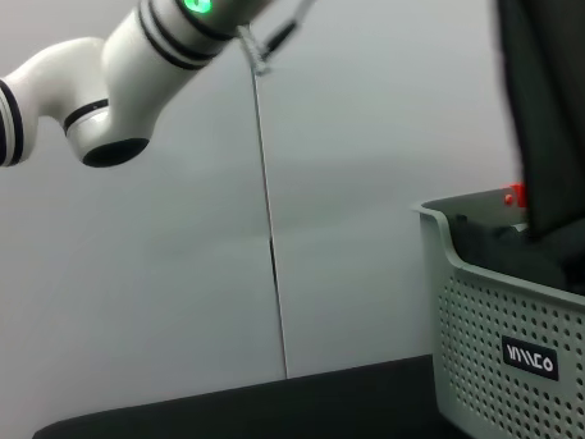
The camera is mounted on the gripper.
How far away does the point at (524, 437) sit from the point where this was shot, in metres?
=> Approx. 0.548 m.
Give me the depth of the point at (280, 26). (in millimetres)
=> Approx. 758 mm.
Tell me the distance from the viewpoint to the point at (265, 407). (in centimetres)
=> Approx. 73.5 cm.
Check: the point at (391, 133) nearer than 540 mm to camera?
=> No.
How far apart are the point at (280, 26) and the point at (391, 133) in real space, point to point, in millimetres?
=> Approx. 153 mm.
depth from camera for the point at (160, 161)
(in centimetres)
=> Approx. 75.6 cm.
